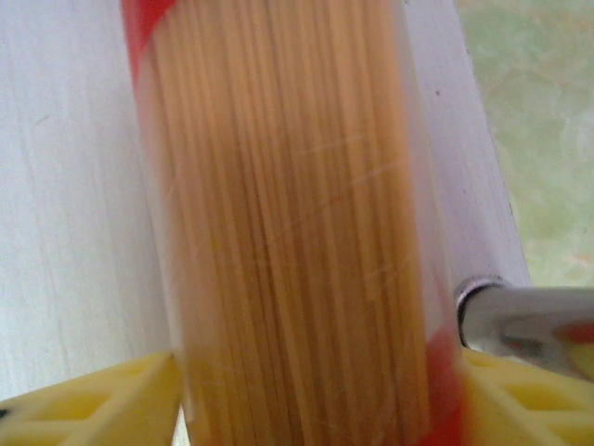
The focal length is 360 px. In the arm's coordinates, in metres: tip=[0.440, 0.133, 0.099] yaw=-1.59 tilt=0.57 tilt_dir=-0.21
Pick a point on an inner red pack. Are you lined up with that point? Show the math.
Inner red pack: pixel (306, 268)
Spot straight below the gripper: (306, 365)
Error right in the image ≈ -0.001 m
Error up in the image ≈ 0.025 m
Image right, in the arm's axes = (cos(yaw), sin(yaw)) = (cos(-1.59), sin(-1.59)) = (-0.019, -1.000)
Image up, in the arm's axes = (-sin(yaw), cos(yaw)) = (1.000, -0.019)
Move = error right × image right + error up × image up = -0.001 × (-0.019, -1.000) + 0.025 × (1.000, -0.019) = (0.025, 0.001) m
New position = tip + move = (0.440, 0.133) + (0.025, 0.001) = (0.465, 0.134) m
Length of the move = √(0.025² + 0.001²) = 0.025 m
Lined up (within 0.02 m)? 0.025 ≥ 0.02, so no
